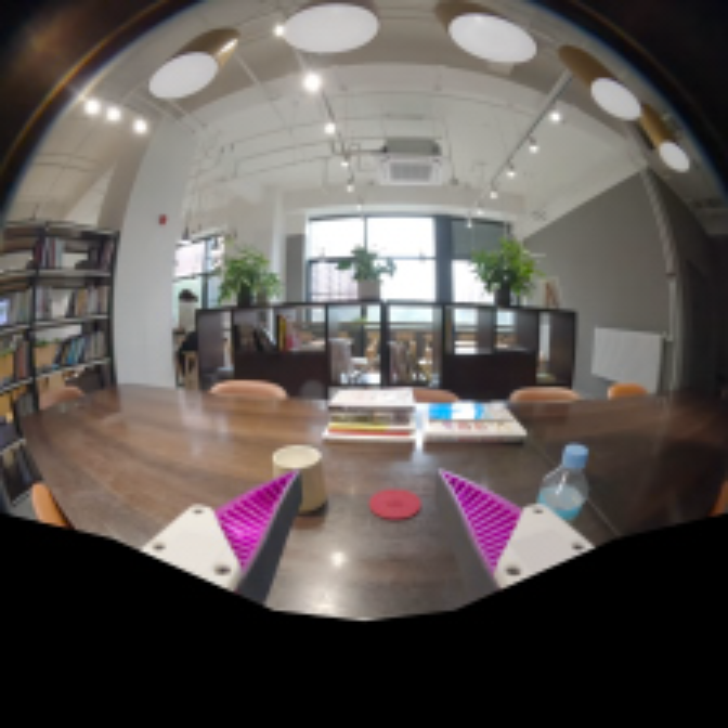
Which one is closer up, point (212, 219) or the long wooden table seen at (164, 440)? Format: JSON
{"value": "long wooden table seen at (164, 440)"}
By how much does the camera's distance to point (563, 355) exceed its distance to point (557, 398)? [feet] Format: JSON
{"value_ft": 2.8}
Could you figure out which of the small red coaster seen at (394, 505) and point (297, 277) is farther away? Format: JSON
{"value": "point (297, 277)"}
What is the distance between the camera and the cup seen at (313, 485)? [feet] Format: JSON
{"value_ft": 1.4}
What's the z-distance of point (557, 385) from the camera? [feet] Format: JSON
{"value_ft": 6.0}
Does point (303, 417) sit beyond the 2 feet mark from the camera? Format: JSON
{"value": true}
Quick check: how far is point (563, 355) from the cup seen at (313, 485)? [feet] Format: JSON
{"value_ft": 7.5}
